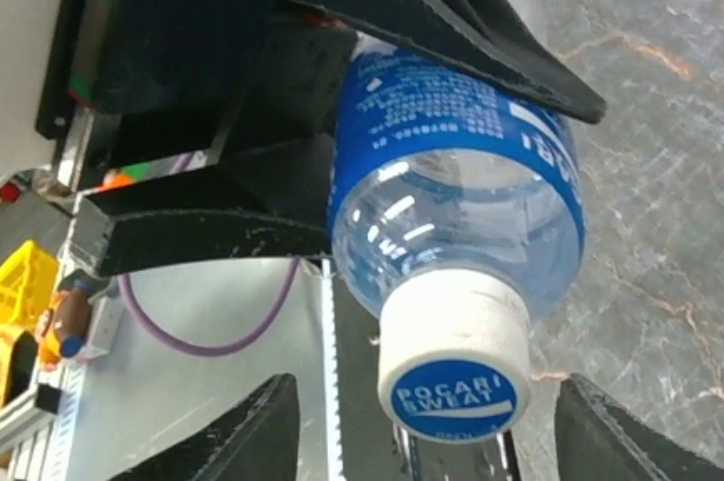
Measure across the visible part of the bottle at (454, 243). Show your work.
Physical size ≈ 5.8 cm
Opposite edges: (331, 233), (580, 255)
Size in pixels = √((580 − 331)² + (255 − 233)²) = 250 px
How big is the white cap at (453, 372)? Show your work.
Physical size ≈ 3.4 cm
Opposite edges: (453, 269), (453, 441)
Size in pixels = 441 − 269 = 172 px
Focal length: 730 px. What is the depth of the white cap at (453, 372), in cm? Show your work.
Depth = focal length × physical size ÷ size in pixels = 730 × 3.4 ÷ 172 = 14.4 cm
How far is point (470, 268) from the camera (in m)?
0.144
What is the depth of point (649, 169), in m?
0.412
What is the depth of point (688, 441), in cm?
33.0
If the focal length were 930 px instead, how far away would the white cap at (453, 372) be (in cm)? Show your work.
Depth = focal length × physical size ÷ size in pixels = 930 × 3.4 ÷ 172 = 18.4 cm
